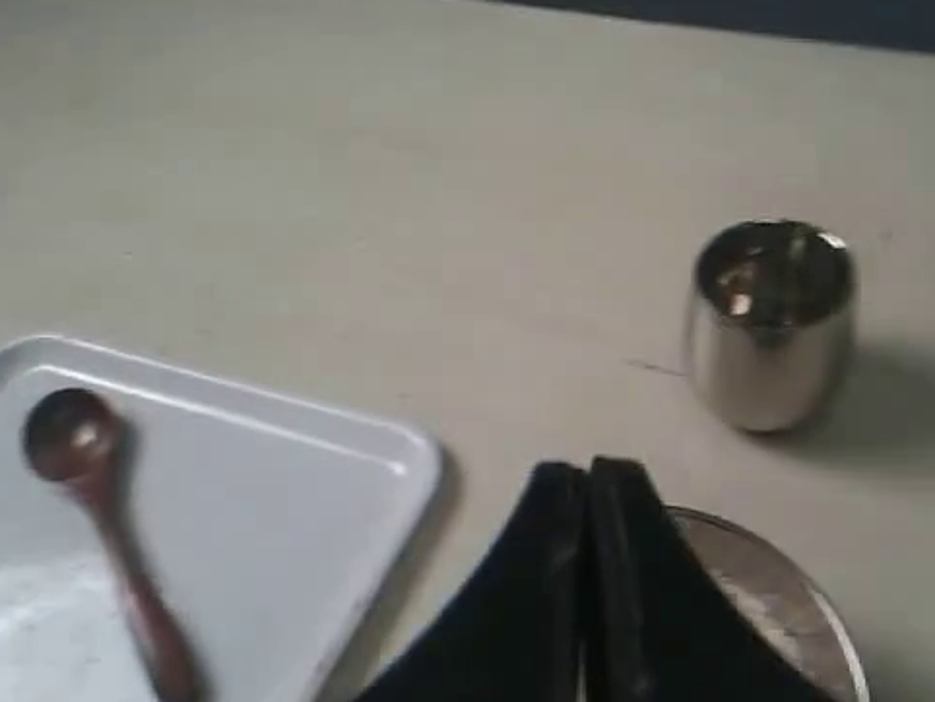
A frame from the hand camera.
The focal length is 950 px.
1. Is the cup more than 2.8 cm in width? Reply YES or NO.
YES.
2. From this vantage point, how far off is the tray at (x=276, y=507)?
Roughly 41.6 cm.
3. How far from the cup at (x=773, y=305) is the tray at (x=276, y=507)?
Roughly 23.1 cm.
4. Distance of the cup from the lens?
Roughly 41.0 cm.
